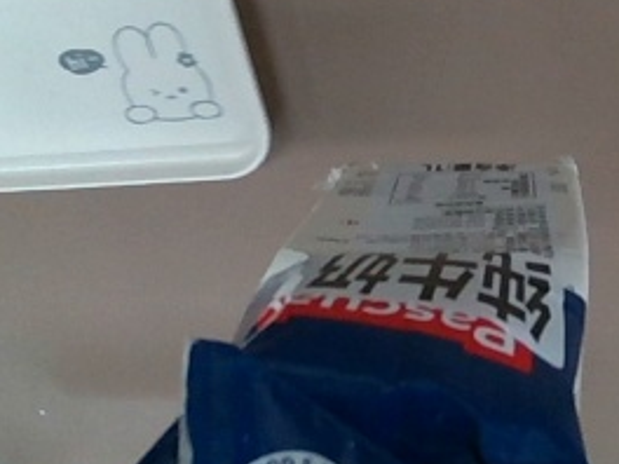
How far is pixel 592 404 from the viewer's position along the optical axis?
61.8 cm

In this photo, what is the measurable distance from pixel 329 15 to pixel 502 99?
104 millimetres

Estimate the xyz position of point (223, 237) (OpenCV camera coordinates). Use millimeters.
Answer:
(-53, 3, 598)

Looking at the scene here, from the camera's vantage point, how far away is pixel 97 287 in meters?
0.66

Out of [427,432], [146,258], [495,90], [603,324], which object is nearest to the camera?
[427,432]

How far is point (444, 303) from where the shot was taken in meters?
0.14

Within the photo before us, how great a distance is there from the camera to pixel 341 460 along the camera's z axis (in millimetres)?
107

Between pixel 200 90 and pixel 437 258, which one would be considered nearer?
pixel 437 258

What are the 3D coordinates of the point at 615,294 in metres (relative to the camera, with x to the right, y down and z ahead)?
(0.190, 0.039, 0.550)

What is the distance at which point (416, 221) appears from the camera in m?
0.18

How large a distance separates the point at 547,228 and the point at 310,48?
338 mm

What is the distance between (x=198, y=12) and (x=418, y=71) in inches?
4.78

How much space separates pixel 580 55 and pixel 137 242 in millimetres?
315

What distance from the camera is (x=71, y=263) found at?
0.65 metres

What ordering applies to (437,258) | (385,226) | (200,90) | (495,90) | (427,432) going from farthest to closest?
1. (200,90)
2. (495,90)
3. (385,226)
4. (437,258)
5. (427,432)

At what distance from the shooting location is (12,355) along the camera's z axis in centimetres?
72.5

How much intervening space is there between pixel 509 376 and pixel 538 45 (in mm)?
366

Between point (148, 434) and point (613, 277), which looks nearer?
point (613, 277)

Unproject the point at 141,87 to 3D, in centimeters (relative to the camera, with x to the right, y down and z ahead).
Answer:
(-9.4, -8.3, 53.0)

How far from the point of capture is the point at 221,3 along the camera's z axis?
482mm

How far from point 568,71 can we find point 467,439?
384mm

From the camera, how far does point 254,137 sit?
53.1 centimetres

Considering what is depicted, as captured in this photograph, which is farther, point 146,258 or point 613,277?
point 146,258
